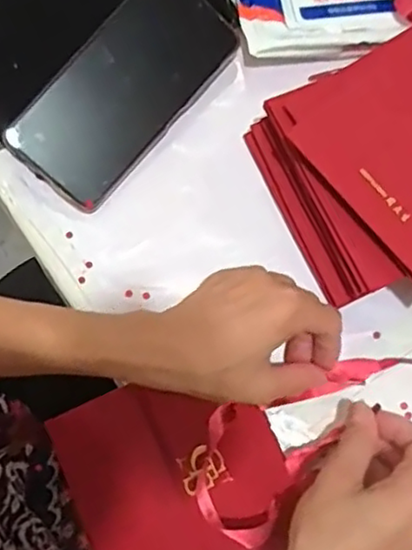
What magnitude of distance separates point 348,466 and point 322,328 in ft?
0.265

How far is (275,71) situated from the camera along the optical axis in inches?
18.96

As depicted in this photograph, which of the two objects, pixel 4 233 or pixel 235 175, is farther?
pixel 4 233

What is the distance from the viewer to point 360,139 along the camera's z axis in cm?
40.1

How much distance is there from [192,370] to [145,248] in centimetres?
12.8

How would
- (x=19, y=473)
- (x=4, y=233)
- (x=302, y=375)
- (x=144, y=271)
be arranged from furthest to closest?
(x=4, y=233) → (x=19, y=473) → (x=144, y=271) → (x=302, y=375)

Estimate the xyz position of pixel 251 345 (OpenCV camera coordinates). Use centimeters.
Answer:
(2.6, 4.0, 35.8)

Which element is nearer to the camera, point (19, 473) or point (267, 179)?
point (267, 179)

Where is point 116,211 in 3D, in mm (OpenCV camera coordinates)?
(-62, -45, 451)

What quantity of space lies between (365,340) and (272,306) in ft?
0.342

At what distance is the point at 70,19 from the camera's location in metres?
0.441

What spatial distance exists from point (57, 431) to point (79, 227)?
5.47 inches

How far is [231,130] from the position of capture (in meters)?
0.464

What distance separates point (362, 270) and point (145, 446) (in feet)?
0.597

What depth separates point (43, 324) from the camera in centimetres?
34.1

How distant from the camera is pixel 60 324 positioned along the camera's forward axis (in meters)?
0.346

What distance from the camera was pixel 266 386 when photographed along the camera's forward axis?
372 mm

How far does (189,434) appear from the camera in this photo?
1.355 feet

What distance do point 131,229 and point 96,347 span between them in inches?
5.00

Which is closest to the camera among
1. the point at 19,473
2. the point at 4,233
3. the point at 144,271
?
the point at 144,271

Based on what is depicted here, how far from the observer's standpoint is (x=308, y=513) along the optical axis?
341 millimetres

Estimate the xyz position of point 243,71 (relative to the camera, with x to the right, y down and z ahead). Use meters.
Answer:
(0.028, -0.149, 0.474)

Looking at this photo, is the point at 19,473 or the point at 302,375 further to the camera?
the point at 19,473
